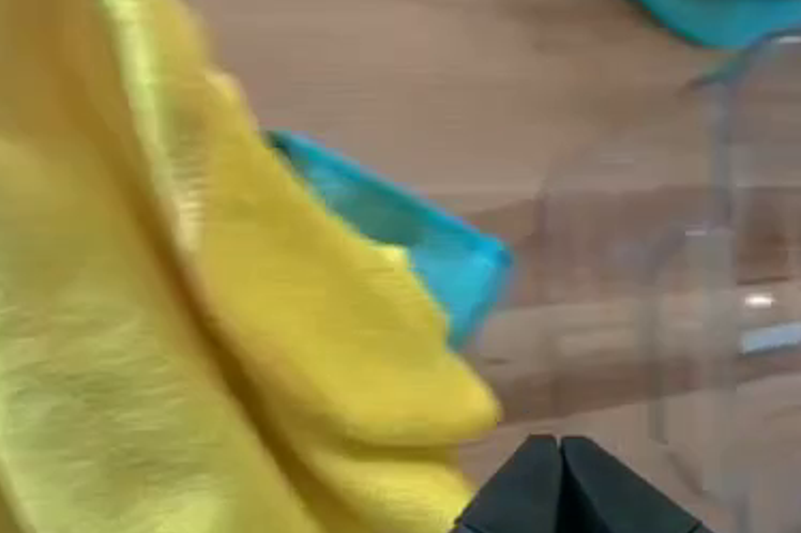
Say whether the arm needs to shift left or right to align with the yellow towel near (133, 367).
Left
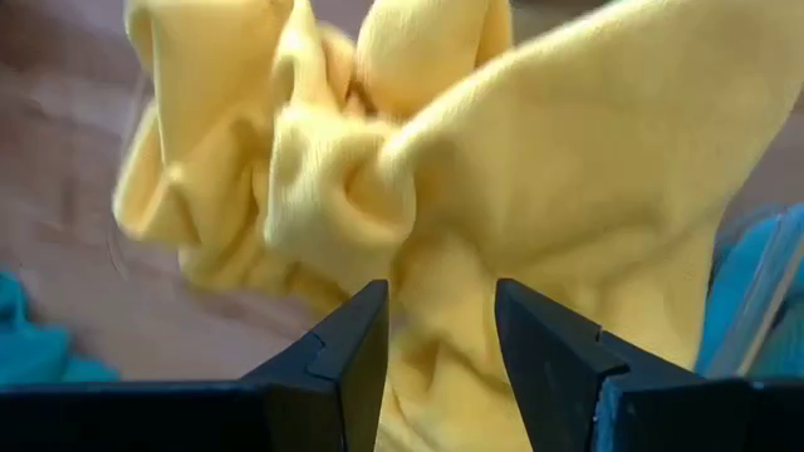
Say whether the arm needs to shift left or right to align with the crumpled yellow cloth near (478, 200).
Right
